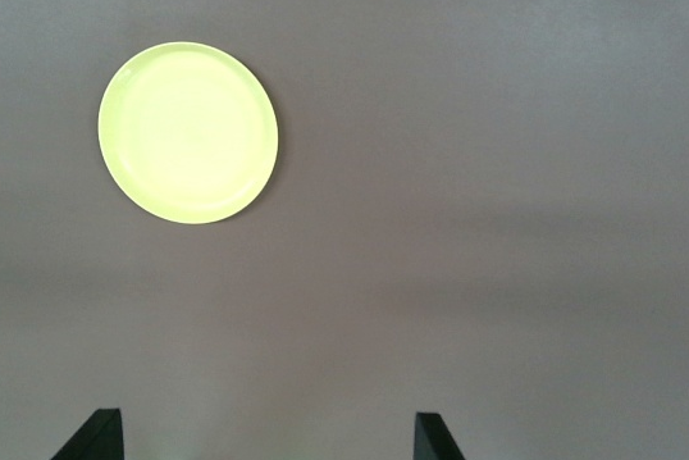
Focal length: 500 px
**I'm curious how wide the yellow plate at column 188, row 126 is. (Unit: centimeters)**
I'd say 18.6 cm.

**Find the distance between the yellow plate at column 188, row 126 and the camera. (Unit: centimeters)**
It's roughly 52.3 cm from the lens.

